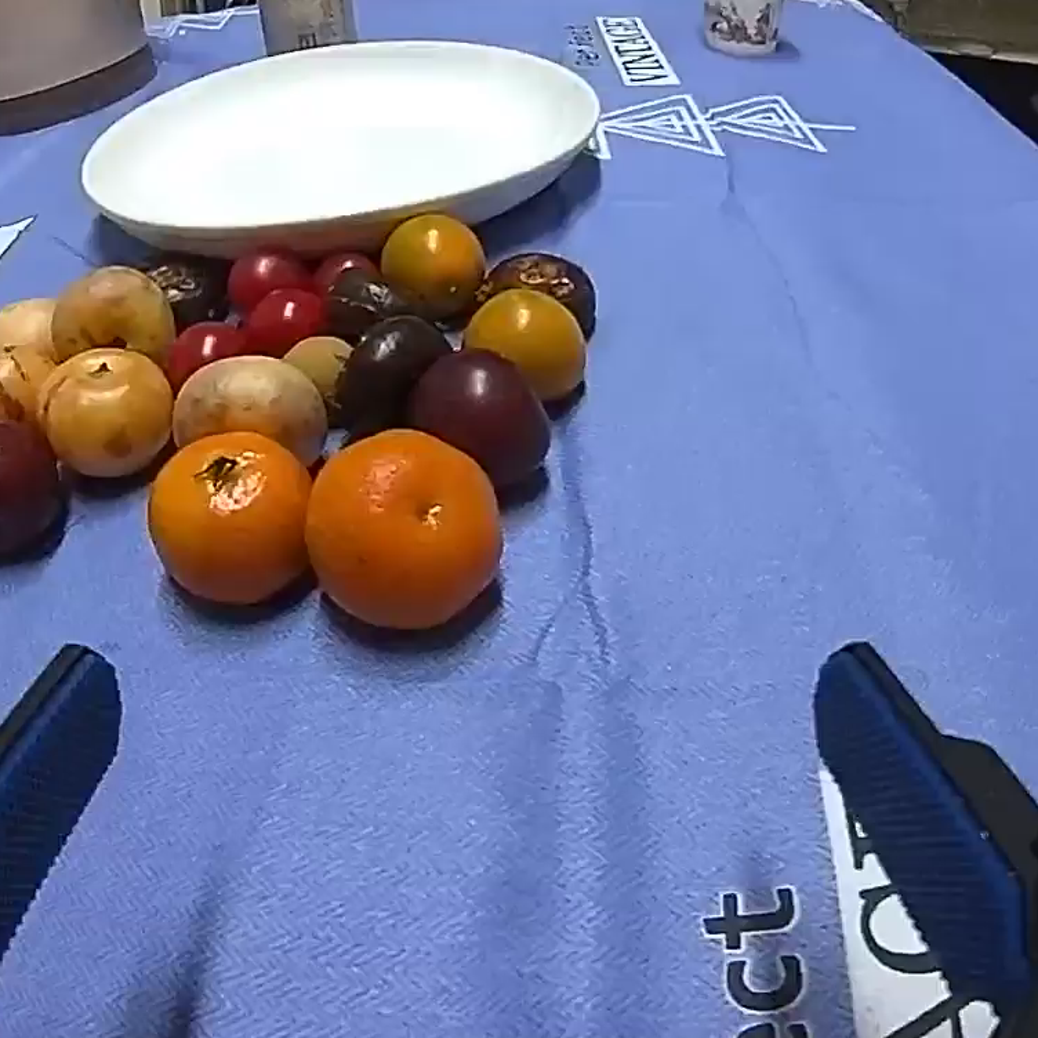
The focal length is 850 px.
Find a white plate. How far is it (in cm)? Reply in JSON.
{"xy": [312, 153], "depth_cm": 43.6}
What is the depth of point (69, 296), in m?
0.274
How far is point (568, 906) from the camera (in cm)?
14.7
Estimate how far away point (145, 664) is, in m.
0.202
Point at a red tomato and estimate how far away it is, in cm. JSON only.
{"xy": [289, 315], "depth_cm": 28.3}
